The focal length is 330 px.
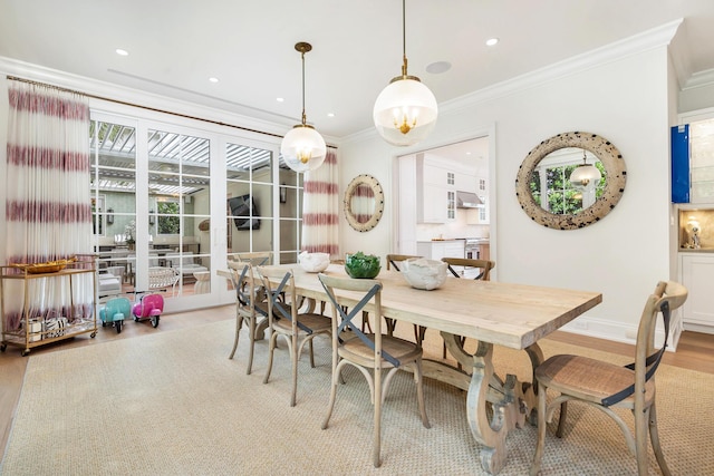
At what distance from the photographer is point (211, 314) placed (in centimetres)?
427

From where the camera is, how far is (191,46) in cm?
302

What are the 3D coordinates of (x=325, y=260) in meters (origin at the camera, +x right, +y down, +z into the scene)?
(-0.27, 0.19, 2.84)

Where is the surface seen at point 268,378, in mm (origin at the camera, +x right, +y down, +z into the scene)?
(-623, 988, 2334)

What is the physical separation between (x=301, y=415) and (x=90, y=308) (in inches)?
122

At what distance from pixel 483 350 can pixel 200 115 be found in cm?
461

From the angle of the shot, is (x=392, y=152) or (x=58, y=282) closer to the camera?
(x=58, y=282)

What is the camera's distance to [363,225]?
5.66 meters

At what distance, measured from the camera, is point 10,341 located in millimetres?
2936

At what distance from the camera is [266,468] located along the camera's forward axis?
1495 millimetres

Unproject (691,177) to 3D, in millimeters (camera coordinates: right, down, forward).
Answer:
(3481, -628, 3461)

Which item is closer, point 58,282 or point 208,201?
point 58,282

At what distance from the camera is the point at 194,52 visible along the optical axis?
10.3ft

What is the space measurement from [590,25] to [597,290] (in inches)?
92.9

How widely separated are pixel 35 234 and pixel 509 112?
5.15m

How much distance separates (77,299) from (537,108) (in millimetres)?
5327

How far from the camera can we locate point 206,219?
462cm

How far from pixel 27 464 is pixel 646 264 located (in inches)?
174

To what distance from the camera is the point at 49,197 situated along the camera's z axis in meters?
3.37

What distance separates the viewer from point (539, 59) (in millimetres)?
3291

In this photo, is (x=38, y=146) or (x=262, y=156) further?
(x=262, y=156)

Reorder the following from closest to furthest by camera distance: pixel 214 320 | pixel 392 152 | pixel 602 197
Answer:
pixel 602 197 < pixel 214 320 < pixel 392 152

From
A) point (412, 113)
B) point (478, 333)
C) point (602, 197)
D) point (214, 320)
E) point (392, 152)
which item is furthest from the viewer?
point (392, 152)
